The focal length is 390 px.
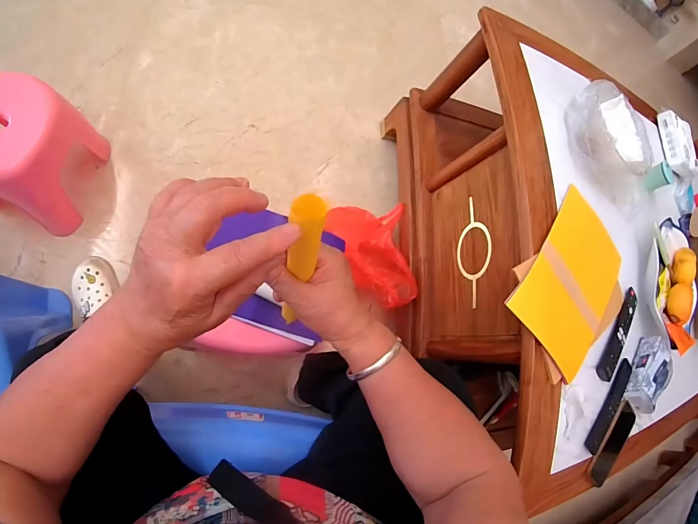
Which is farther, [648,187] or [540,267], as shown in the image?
[648,187]

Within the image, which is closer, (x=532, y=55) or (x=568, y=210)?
(x=568, y=210)

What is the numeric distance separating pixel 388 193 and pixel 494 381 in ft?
1.815

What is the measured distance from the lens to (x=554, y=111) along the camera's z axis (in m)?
0.590

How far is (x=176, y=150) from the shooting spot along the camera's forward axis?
90.2 centimetres

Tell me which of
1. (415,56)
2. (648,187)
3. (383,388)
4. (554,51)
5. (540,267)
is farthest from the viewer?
(415,56)

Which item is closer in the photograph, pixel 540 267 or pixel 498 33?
pixel 540 267

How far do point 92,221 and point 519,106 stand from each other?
972mm

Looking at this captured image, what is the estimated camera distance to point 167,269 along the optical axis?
235 mm

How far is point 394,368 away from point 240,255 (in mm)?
207

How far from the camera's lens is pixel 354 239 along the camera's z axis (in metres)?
0.813

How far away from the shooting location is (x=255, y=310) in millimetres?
577

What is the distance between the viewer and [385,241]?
859 mm

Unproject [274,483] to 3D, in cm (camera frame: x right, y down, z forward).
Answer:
(-7.4, 24.5, 36.9)

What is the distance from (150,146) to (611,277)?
1.080 meters

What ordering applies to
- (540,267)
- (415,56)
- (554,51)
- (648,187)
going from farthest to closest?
(415,56) → (554,51) → (648,187) → (540,267)

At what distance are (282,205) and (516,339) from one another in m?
0.650

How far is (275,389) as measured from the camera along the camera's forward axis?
0.858 meters

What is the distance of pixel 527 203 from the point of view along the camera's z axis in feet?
1.696

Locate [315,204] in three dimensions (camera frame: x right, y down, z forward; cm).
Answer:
(-2.4, -4.2, 27.6)

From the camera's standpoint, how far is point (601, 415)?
0.508 metres

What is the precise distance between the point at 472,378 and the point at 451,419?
0.488 meters

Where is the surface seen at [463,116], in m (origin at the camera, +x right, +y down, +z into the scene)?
(0.292, -0.349, 0.880)
